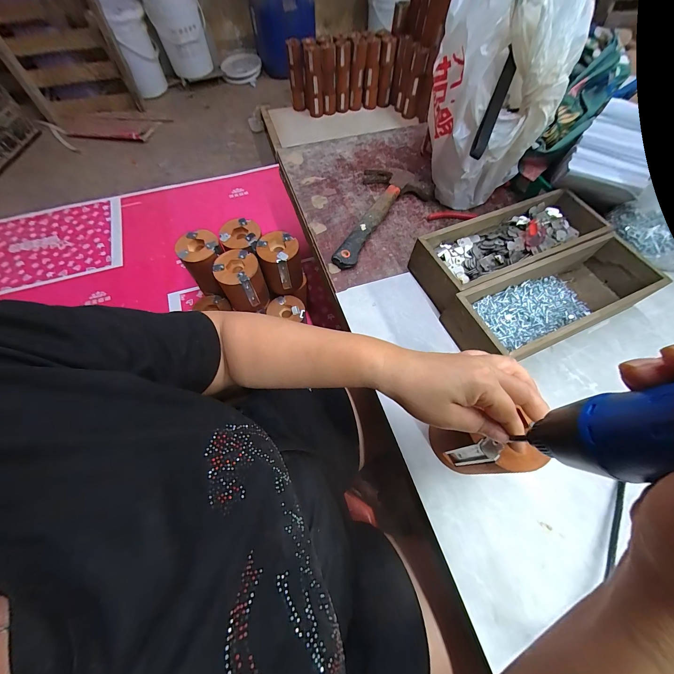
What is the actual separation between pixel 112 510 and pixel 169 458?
1.47 inches

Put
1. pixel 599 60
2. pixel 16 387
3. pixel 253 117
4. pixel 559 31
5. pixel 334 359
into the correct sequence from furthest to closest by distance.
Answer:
pixel 253 117 → pixel 599 60 → pixel 559 31 → pixel 334 359 → pixel 16 387

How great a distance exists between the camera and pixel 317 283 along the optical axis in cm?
73.8

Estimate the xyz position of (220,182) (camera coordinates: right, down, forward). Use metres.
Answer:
(-0.376, -0.497, 0.917)

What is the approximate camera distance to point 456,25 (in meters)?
0.378

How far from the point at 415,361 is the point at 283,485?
0.144 meters

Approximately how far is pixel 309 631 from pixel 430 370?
18.1 centimetres

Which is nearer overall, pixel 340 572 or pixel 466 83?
pixel 340 572

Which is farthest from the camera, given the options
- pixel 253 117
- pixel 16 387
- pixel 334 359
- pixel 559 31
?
pixel 253 117

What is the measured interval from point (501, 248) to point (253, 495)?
1.492ft

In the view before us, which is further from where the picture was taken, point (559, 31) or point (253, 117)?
point (253, 117)

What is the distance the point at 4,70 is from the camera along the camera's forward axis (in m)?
1.580

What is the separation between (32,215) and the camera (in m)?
0.828

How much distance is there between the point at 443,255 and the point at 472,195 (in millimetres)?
185

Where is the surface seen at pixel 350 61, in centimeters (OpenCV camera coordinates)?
(8.9, -176.2, 182.4)

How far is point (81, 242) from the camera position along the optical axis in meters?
0.804

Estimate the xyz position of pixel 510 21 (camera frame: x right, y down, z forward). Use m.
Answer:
(0.190, -0.345, 0.312)

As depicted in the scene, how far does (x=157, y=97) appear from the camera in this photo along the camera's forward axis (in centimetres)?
197.9

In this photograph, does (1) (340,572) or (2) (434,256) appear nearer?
(1) (340,572)

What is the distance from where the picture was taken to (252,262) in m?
0.514

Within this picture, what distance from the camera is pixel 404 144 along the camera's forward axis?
65.2cm

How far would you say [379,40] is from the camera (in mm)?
1784

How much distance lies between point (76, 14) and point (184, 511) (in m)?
2.658
